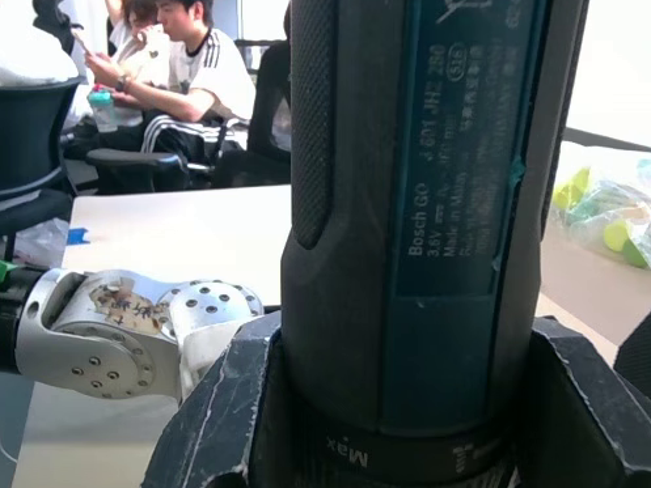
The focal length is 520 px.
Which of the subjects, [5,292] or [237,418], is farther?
[5,292]

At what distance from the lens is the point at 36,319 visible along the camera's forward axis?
0.26 metres

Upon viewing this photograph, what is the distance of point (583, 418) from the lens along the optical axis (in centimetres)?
5.9

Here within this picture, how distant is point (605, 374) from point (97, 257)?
0.53 m

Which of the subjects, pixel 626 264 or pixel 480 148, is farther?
pixel 626 264

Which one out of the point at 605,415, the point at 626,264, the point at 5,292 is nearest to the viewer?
the point at 605,415

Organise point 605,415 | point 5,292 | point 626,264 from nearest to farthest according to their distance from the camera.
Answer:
point 605,415 < point 5,292 < point 626,264

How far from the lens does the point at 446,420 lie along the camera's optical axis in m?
0.07

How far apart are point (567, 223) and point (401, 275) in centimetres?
60.0

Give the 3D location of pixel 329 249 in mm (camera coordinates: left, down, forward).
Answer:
(-1, 1, 64)

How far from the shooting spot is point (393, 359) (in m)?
0.06

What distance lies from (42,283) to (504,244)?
0.27m

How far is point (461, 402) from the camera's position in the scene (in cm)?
6.7

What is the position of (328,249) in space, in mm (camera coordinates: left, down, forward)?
(0, 1, 64)

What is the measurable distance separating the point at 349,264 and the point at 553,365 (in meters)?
0.03

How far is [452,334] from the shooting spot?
63 millimetres

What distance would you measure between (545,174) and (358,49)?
1.06 inches

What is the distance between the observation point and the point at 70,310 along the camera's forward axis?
26.3 cm

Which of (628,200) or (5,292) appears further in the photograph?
(628,200)

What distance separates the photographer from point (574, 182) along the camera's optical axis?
594 millimetres

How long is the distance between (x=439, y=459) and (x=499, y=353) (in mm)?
17

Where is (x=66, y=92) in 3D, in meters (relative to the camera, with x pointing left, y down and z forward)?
(0.695, -0.407, 1.452)

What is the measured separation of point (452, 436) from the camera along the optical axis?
2.69 inches
